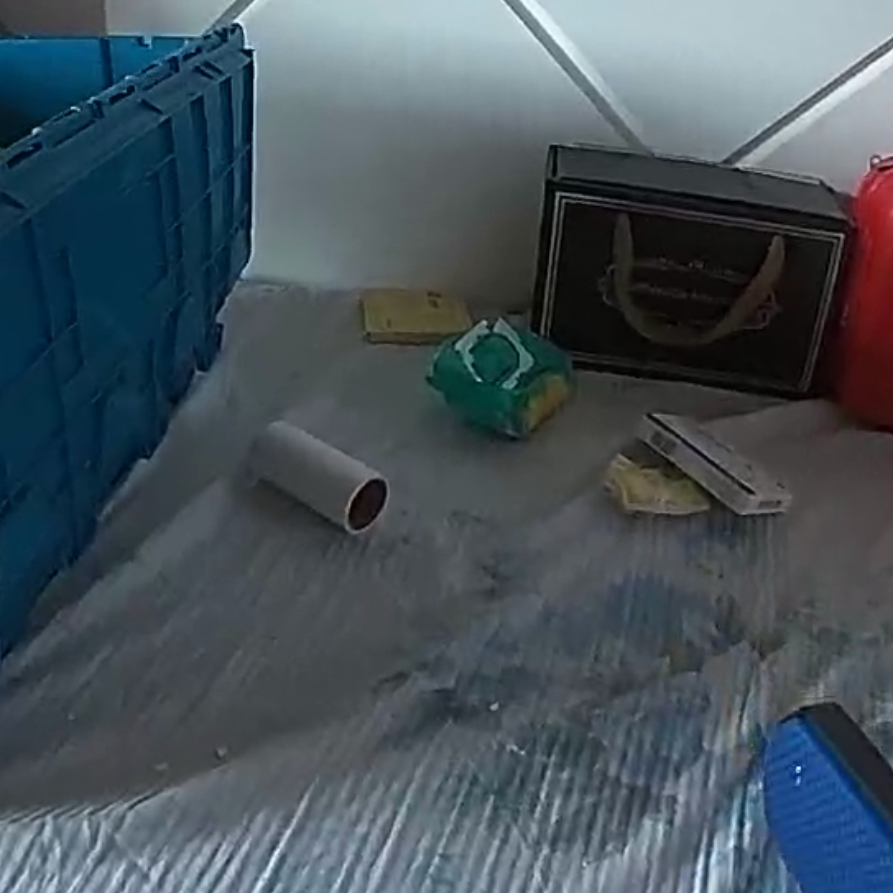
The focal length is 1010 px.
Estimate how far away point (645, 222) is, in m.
0.828
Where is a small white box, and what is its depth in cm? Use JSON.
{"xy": [719, 464], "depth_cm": 73.5}
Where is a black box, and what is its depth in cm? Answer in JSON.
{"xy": [689, 275], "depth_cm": 84.1}
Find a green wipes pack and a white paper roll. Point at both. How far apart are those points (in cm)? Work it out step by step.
Green wipes pack: pixel (500, 377), depth ≈ 81.2 cm
White paper roll: pixel (319, 476), depth ≈ 71.4 cm
Difference in the image plane ≈ 16.2 cm
Depth difference = 81.2 − 71.4 = 9.8 cm
Distance = √(difference in the image plane² + depth difference²) = √(16.2² + 9.8²) = 18.9 cm
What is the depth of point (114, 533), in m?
0.698
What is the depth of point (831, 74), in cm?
83.7
